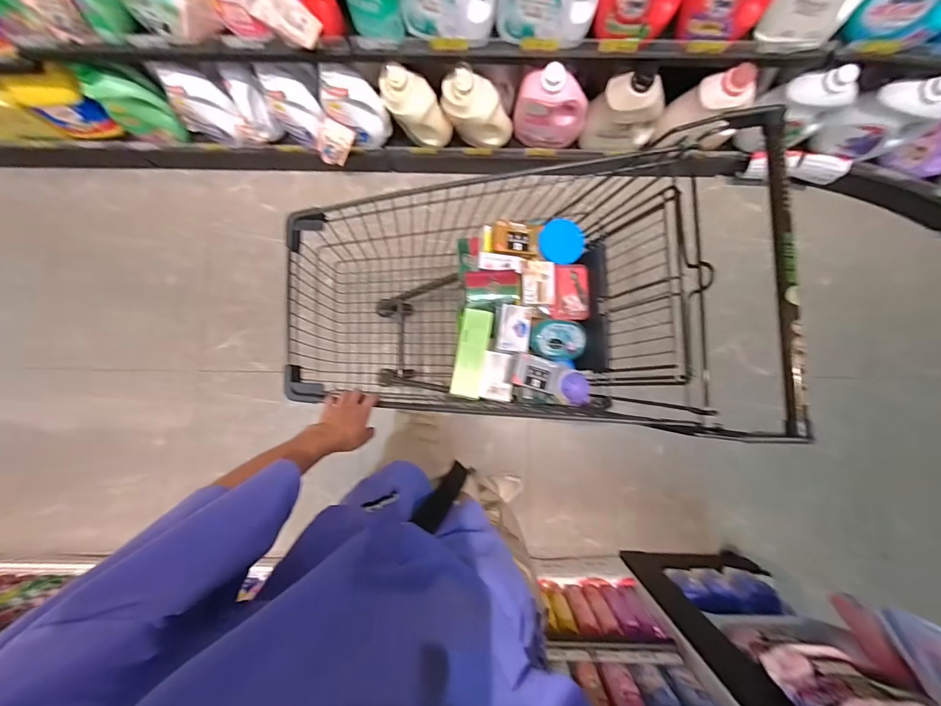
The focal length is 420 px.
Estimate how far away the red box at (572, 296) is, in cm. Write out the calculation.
Edge pixels: (570, 264), (570, 320)
True size ≈ 12.0 cm
Apparent size = 320 - 264 = 56 px
Distance from the camera = focal length · true size / apparent size = 420 · 12.0 / 56 = 90.0 cm
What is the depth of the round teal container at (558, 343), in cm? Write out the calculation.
Edge pixels: (529, 340), (587, 340)
True size ≈ 12.2 cm
Apparent size = 587 - 529 = 58 px
Distance from the camera = focal length · true size / apparent size = 420 · 12.2 / 58 = 88.3 cm
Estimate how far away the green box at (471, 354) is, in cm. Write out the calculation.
Edge pixels: (478, 309), (464, 398)
True size ≈ 19.3 cm
Apparent size = √((478 - 464)² + (398 - 309)²) = 90 px
Distance from the camera = focal length · true size / apparent size = 420 · 19.3 / 90 = 90.1 cm
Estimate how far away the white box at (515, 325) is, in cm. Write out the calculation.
Edge pixels: (512, 304), (512, 352)
True size ≈ 10.1 cm
Apparent size = 352 - 304 = 48 px
Distance from the camera = focal length · true size / apparent size = 420 · 10.1 / 48 = 88.4 cm
